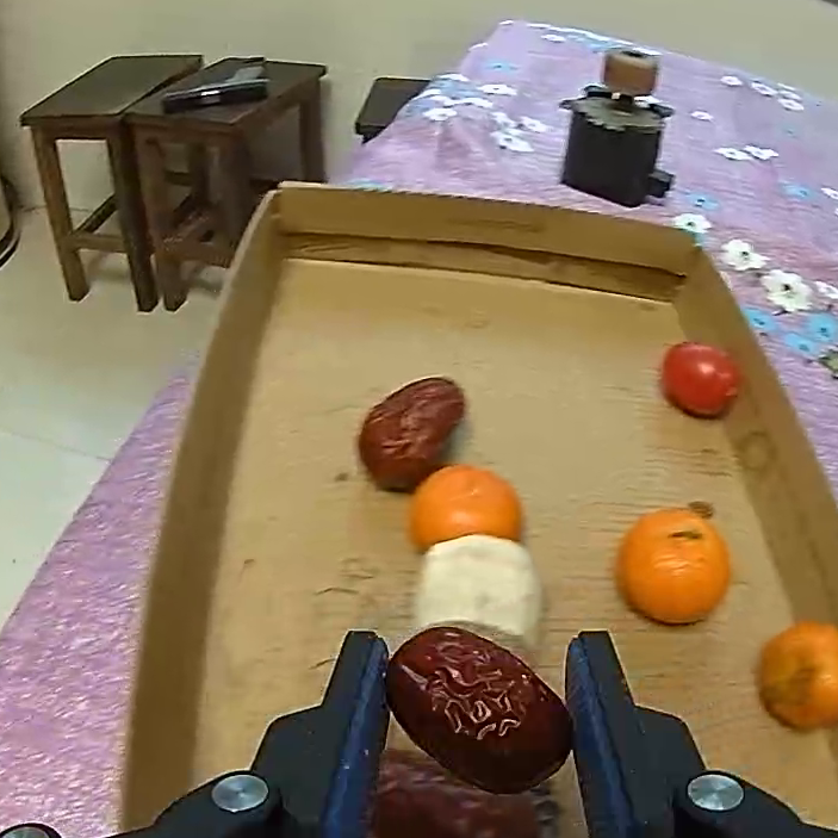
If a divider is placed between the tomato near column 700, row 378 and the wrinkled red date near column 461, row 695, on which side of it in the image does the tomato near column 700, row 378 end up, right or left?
right
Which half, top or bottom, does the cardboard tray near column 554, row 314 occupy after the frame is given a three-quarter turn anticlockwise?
bottom
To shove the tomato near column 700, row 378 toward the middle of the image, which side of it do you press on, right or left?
right
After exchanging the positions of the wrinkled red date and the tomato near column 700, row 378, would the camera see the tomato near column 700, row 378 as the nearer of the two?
yes
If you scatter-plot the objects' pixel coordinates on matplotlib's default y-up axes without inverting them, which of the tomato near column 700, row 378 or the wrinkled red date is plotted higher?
the wrinkled red date
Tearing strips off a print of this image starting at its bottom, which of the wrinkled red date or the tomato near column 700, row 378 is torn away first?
the wrinkled red date
